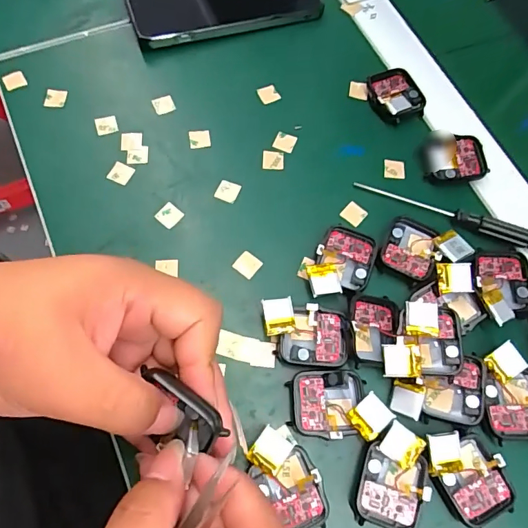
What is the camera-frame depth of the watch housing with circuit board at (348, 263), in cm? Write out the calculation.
Edge pixels: (316, 248), (372, 269)
True size across the line of sight ≈ 4.0 cm
Size in pixels = √((372 - 316)² + (269 - 248)²) = 60 px
Focal length ≈ 440 px
Distance = focal length × true size / size in pixels = 440 × 4.0 / 60 = 29.3 cm
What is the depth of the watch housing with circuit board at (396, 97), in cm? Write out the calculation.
Edge pixels: (369, 105), (419, 88)
True size across the line of sight ≈ 4.2 cm
Size in pixels = √((419 - 369)² + (105 - 88)²) = 53 px
Distance = focal length × true size / size in pixels = 440 × 4.2 / 53 = 34.9 cm
